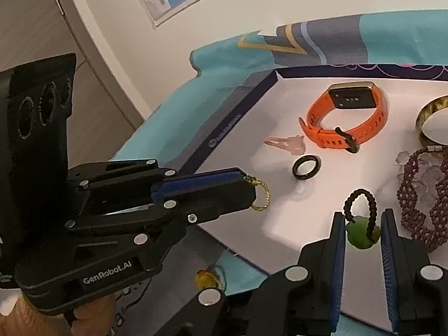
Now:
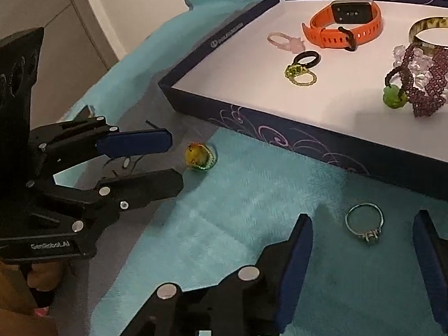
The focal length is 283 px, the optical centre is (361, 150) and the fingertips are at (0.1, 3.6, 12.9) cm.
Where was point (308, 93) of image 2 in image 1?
[309, 215]
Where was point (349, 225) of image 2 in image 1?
out of view
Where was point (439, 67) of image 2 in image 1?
[447, 182]
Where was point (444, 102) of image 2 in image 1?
out of view
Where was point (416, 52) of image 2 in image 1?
[421, 160]
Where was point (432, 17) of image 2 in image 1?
[441, 97]
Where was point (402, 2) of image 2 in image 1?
[406, 79]
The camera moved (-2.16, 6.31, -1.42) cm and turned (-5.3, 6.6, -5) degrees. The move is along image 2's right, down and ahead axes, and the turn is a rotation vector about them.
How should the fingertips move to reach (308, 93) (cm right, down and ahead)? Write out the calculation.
In image 1: (309, 215)
Lens distortion: small
With the camera's turn undone = (309, 215) rotated by (5.3, -6.6, 5) degrees = (271, 183)
Shift in y = 183 − 93 = 90 px
Pixels from centre = 183 − 150 = 33 px
Depth = (focal length × move down − pixels from centre × move ahead) ÷ shift = (283 × 6.31 − 33 × (-1.42)) ÷ 90 = (1785.73 − (-46.86)) ÷ 90 = 1832.59 ÷ 90 = 20.4 cm
Right of the camera = (x − centre x) × depth ÷ focal length = (308 − 361) × 20.4 ÷ 283 = -3.8 cm
Down from the camera = (y − centre y) × depth ÷ focal length = (93 − 150) × 20.4 ÷ 283 = -4.1 cm
Offset = (right, down, depth) − fingertips = (-3.8, -4.1, 20.4) − (0.1, 3.6, 12.9) = (-3.9, -7.7, 7.5) cm
Between the fingers? no
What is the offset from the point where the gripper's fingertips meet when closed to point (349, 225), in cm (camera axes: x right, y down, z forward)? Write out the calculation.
In image 1: out of view, so can't triangulate
Depth ≈ 13.1 cm
Right of the camera = (x − centre x) × depth ÷ focal length = (349 − 361) × 13.1 ÷ 283 = -0.6 cm
Down from the camera = (y − centre y) × depth ÷ focal length = (225 − 150) × 13.1 ÷ 283 = 3.5 cm
Offset = (right, down, depth) − fingertips = (-0.6, 3.5, 13.1) − (0.1, 3.6, 12.9) = (-0.7, -0.1, 0.2) cm
Between the fingers? yes
